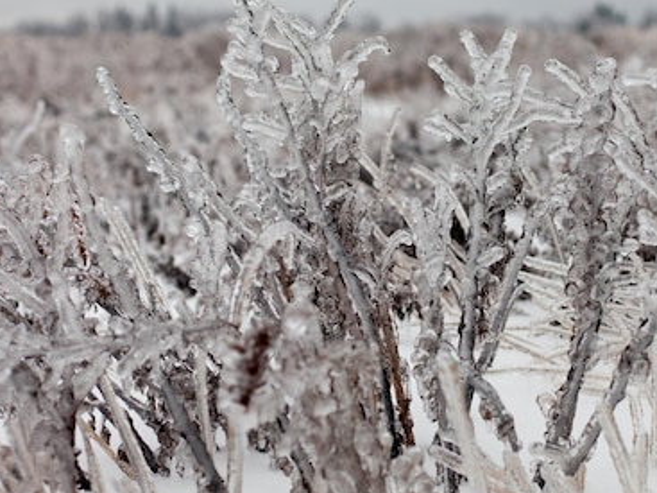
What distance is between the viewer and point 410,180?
10.5ft

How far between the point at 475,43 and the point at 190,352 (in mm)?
507

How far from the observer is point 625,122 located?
1036 millimetres

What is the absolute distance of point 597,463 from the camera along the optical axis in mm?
1188

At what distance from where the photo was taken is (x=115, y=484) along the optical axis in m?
0.88

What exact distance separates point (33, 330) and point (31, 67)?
12.0m

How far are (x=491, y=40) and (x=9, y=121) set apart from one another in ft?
32.8

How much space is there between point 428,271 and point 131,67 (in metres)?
13.8

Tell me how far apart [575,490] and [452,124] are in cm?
43

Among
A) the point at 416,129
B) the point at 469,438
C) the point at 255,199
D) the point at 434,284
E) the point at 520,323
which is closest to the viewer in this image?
the point at 469,438

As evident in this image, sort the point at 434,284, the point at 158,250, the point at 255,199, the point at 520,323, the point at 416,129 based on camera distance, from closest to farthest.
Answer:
the point at 434,284 < the point at 255,199 < the point at 520,323 < the point at 158,250 < the point at 416,129

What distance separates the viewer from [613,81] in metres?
1.00

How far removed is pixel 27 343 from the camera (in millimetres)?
945

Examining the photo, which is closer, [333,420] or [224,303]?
[333,420]

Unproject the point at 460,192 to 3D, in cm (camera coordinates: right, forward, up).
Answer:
(27, 194, 11)

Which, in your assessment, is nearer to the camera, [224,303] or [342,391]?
[342,391]

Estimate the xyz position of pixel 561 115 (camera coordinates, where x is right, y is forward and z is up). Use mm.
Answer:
(265, 1083, 149)

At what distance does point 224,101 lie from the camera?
3.57ft

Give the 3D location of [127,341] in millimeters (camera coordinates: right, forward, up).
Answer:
(-190, 931, -91)

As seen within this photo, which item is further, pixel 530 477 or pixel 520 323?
pixel 520 323

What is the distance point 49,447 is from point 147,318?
0.17 metres

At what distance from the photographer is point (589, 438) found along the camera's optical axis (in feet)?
3.35

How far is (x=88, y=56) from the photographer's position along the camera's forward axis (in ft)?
48.3
